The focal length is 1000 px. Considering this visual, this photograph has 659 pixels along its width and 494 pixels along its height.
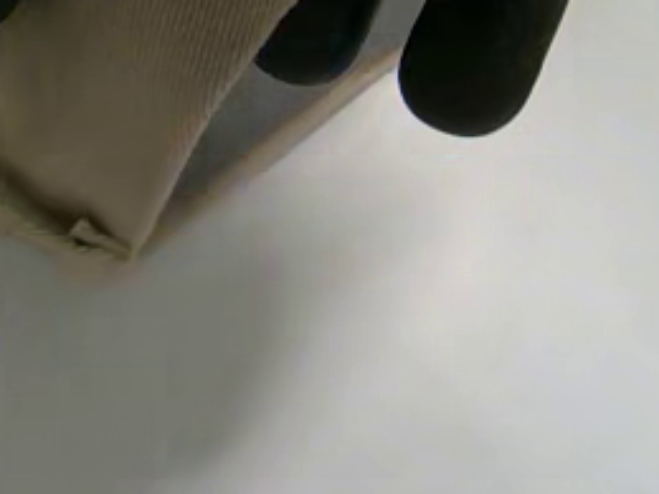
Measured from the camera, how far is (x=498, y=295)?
0.231 metres

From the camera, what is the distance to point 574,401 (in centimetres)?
22.8

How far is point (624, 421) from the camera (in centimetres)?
23.5

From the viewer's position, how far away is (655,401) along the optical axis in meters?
0.246

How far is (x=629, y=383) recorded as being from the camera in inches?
9.60

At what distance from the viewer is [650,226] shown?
29.4 centimetres

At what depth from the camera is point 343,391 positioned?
18.9cm

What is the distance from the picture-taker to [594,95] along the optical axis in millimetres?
329
